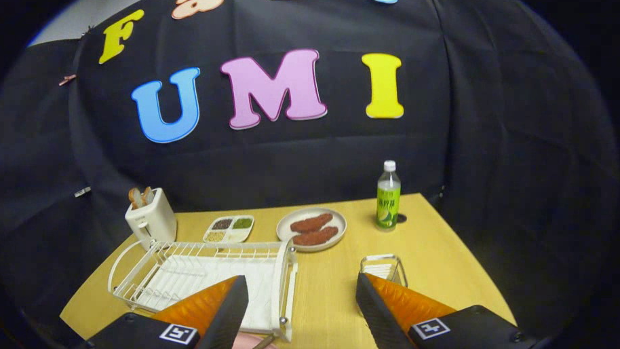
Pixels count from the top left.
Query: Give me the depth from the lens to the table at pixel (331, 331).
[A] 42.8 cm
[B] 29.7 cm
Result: B
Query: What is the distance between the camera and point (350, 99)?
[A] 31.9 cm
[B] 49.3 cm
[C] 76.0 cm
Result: C
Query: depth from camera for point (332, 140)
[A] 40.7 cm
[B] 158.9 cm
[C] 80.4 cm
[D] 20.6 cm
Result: C
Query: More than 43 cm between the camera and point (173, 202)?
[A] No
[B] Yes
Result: B
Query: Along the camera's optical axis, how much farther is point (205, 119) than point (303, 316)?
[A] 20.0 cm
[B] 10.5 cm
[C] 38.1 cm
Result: C
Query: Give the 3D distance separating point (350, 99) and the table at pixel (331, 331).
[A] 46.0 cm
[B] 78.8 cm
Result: B
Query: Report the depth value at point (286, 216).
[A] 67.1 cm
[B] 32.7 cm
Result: A
